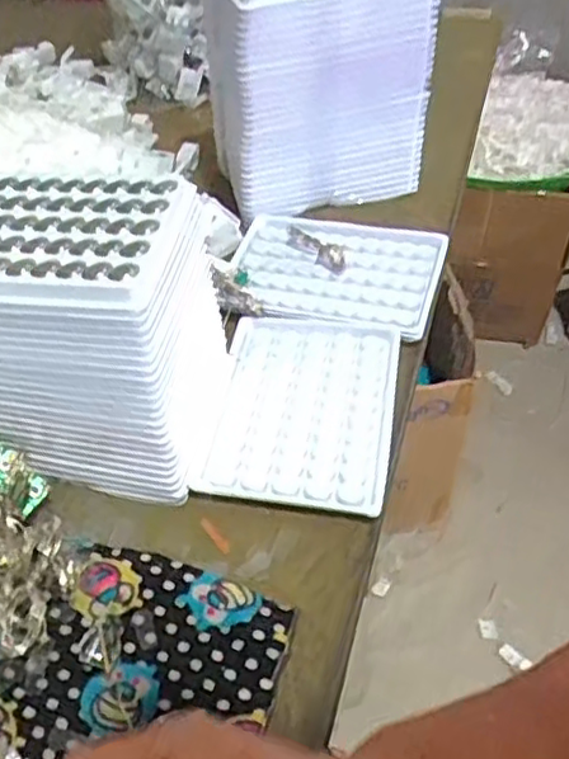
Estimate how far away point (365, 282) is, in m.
0.487
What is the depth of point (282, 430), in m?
0.414
